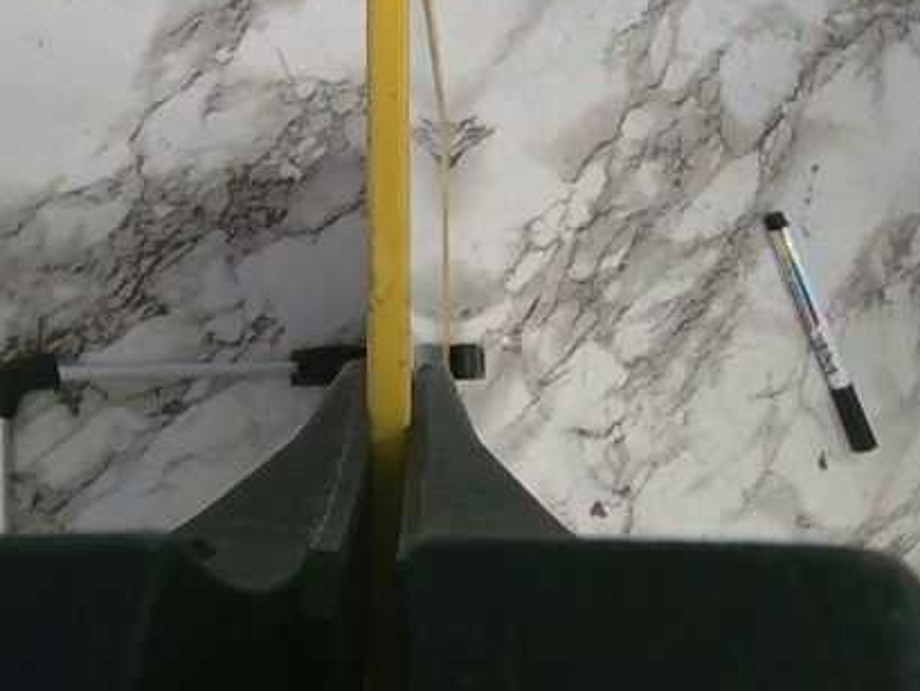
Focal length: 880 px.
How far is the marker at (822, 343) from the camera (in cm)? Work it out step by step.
Actual span ~ 13.9 cm
Endpoints: (769, 212), (866, 450)
Span in the image = sqrt((866 - 769)**2 + (450 - 212)**2) = 257 px
Distance from the camera = focal length * actual span / span in the image = 880 * 13.9 / 257 = 47.6 cm
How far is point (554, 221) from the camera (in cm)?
38.2
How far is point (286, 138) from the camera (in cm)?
32.3
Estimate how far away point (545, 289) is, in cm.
37.7
